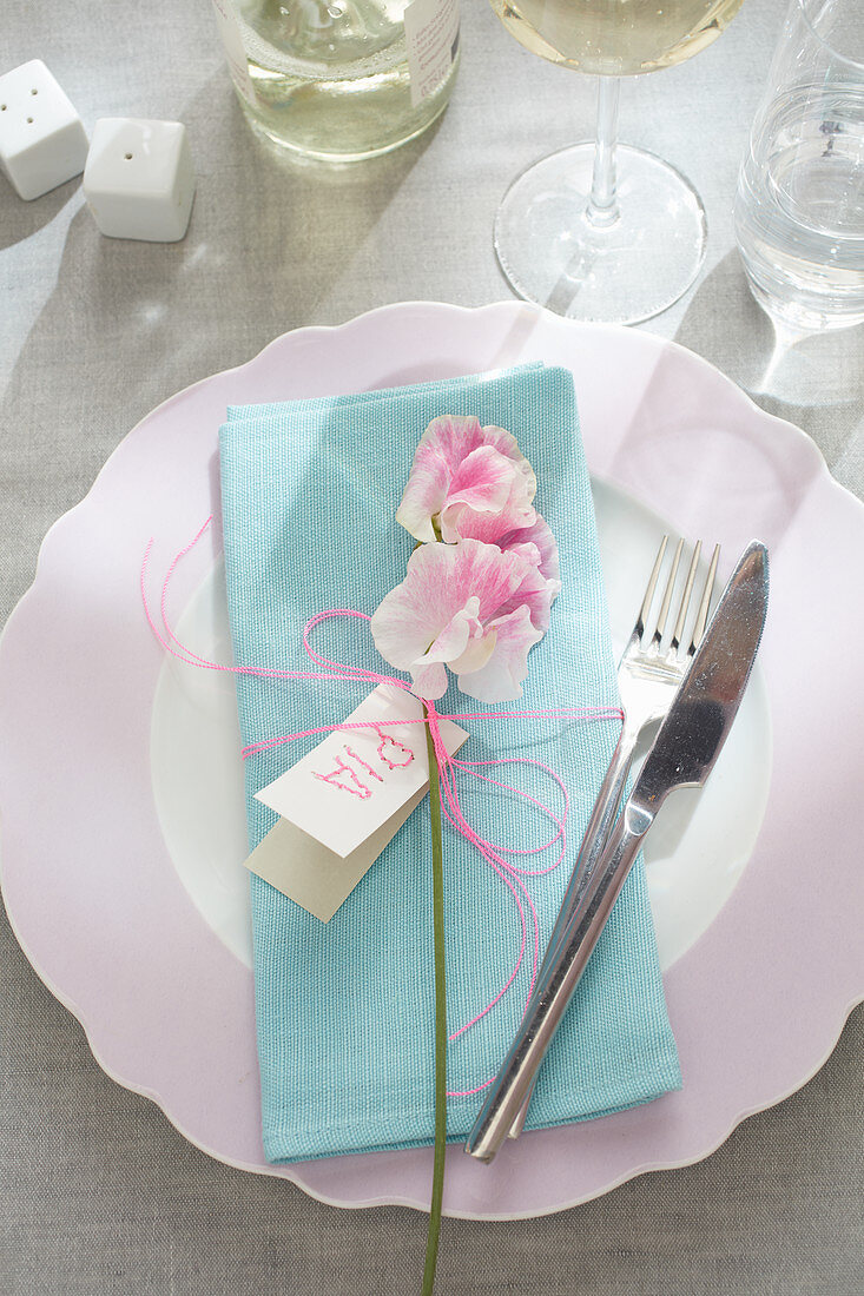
Please tell me whether the white salt shaker near (x=140, y=179) or the paper name card is farther from the camera.
white salt shaker
Check the length of the paper name card. Measure in cm.
7.4
Could you tell me the width of the white salt shaker near (x=140, y=179) in cm?
4.1
how big is the pale blue linen napkin lengthwise
Measure in cm.
23.8
Can the hand, opened 8cm, get around the paper name card? (Y/N)
Y
